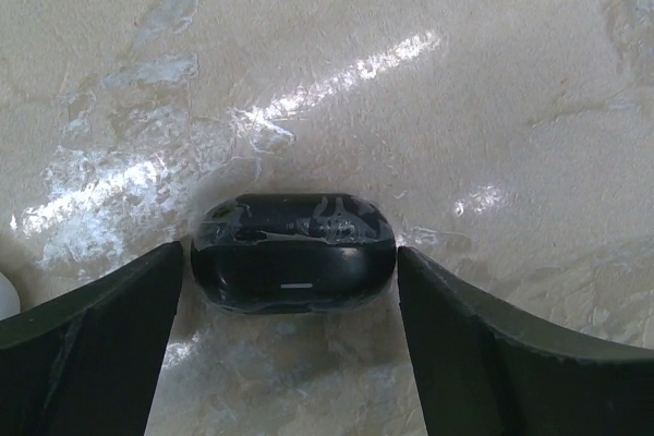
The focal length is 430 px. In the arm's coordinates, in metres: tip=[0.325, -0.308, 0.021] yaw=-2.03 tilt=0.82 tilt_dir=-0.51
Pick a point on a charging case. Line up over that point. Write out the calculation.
Charging case: at (294, 251)
Going straight down, the gripper lands at: (288, 253)
Error right in the image ~ 0.001 m
Error up in the image ~ 0.004 m
Image right, in the arm's axes = (cos(yaw), sin(yaw)) = (cos(-2.03), sin(-2.03)) = (-0.443, -0.896)
Image up, in the arm's axes = (-sin(yaw), cos(yaw)) = (0.896, -0.443)
Move = error right * image right + error up * image up = 0.001 * (-0.443, -0.896) + 0.004 * (0.896, -0.443) = (0.003, -0.003) m
Goal = tip + move = (0.325, -0.308) + (0.003, -0.003) = (0.328, -0.311) m
Distance to move = sqrt(0.003**2 + (-0.003)**2) = 0.004 m
Lined up before the move (within 0.02 m)? 0.004 < 0.02, so yes
